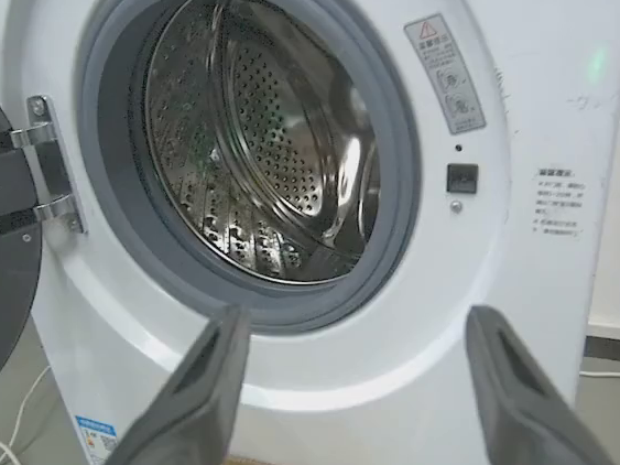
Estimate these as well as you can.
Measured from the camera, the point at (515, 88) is 13.6in away.
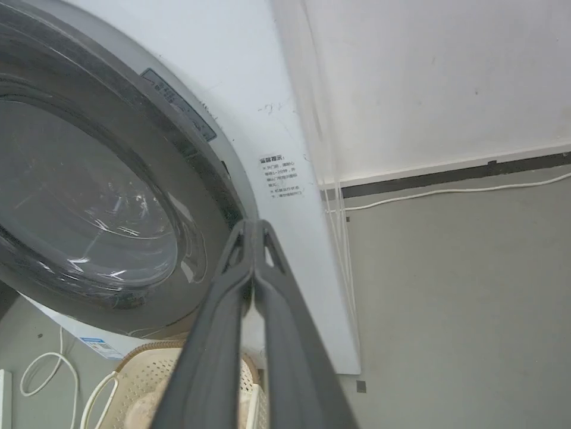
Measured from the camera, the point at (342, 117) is 31.0in away.
